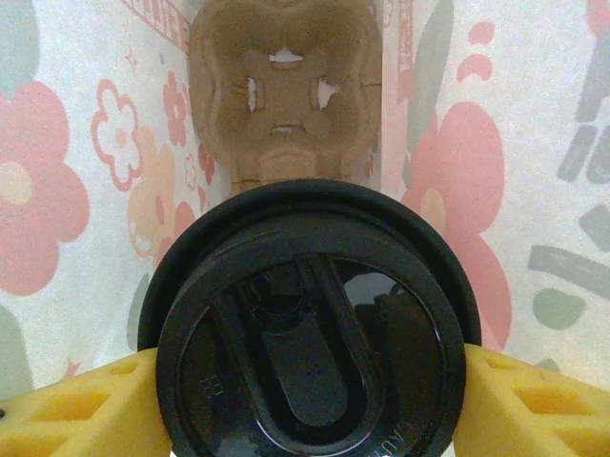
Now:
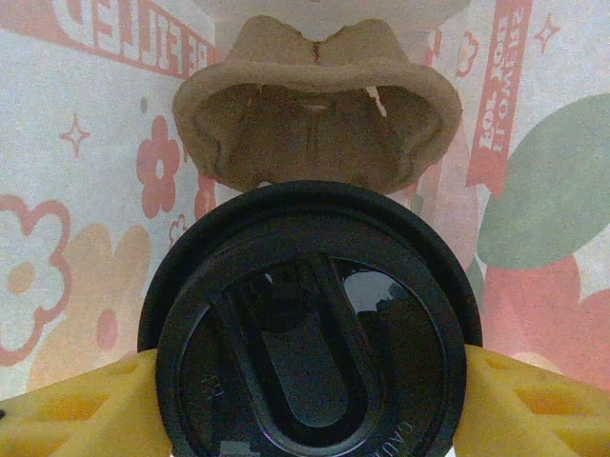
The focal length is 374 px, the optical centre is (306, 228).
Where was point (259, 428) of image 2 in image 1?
moved
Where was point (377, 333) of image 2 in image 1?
moved
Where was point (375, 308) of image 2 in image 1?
moved
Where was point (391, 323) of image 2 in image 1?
moved
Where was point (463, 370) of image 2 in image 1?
on the gripper
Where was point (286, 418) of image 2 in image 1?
moved
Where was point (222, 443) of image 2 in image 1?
moved
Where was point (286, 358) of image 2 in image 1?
moved
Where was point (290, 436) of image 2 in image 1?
moved
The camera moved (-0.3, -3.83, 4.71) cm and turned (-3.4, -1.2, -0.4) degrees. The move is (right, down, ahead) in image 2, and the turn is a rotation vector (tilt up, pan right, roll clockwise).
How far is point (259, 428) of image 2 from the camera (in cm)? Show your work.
Match in image 1: it moved, so can't triangulate
Depth by eye ≈ 8.2 cm
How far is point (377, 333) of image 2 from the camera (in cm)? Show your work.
Match in image 1: it moved, so can't triangulate
Depth by eye ≈ 8.1 cm
